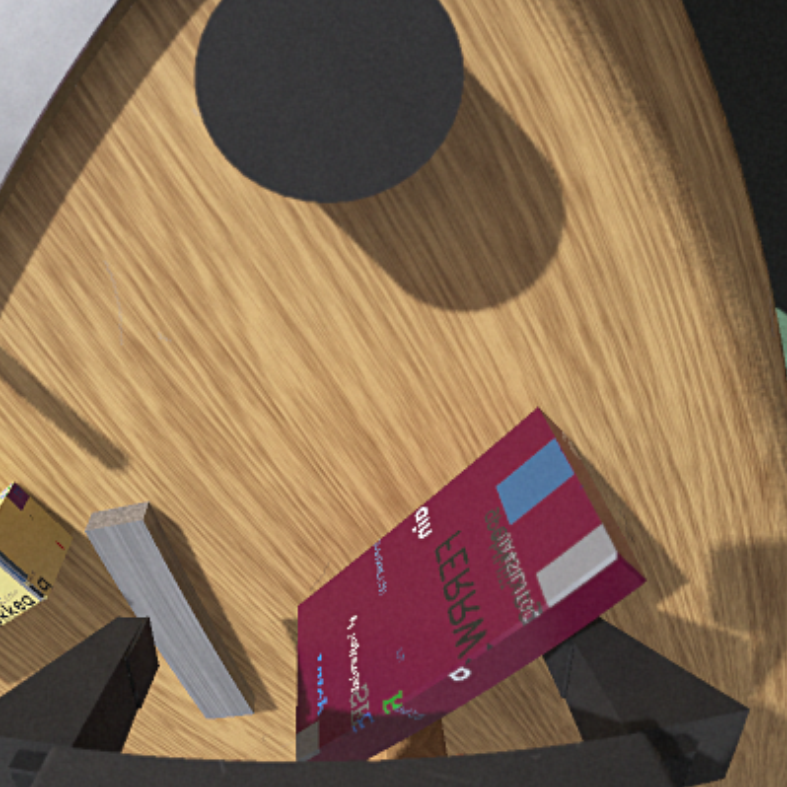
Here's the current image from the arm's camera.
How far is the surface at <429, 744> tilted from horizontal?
approx. 90 deg
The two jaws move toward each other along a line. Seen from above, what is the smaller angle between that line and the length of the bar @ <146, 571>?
approx. 79 deg
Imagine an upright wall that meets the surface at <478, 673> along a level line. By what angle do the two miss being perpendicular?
approx. 0 deg
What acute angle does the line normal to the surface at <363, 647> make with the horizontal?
approx. 0 deg
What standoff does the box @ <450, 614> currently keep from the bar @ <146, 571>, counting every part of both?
approx. 29 mm
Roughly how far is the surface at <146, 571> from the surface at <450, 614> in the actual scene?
approx. 87 mm
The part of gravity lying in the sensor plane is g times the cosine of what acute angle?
approx. 61 deg
